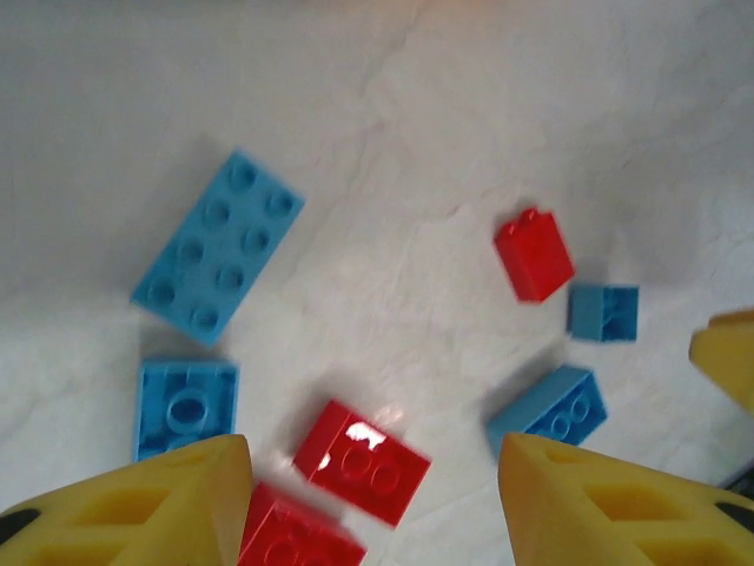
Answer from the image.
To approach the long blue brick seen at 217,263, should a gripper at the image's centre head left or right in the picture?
left
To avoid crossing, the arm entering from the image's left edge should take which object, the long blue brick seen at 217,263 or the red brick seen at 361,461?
the long blue brick
